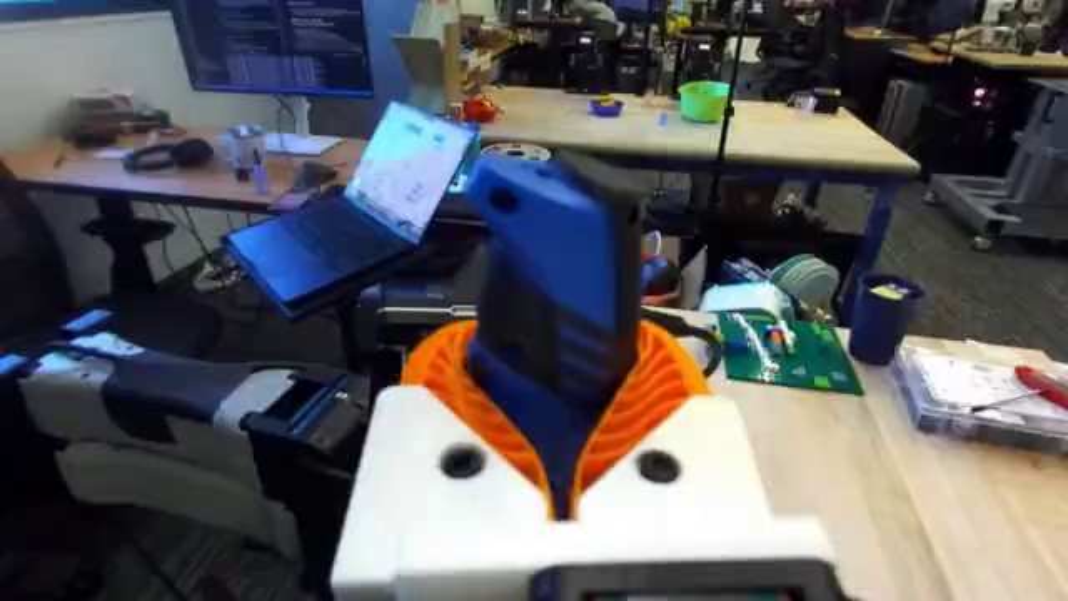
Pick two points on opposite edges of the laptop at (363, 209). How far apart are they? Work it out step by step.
True size ~ 43.3 cm
Opposite edges: (266, 289), (464, 128)
Size in the image = sqrt((464 - 266)**2 + (289 - 128)**2) = 255 px
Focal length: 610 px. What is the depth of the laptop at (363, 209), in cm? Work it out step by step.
Depth = focal length * true size / size in the image = 610 * 43.3 / 255 = 103.6 cm
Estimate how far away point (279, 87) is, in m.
1.902
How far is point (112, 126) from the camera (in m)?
2.068
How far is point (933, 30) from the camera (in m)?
5.543
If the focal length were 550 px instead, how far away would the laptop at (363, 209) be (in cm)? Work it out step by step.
Depth = focal length * true size / size in the image = 550 * 43.3 / 255 = 93.4 cm
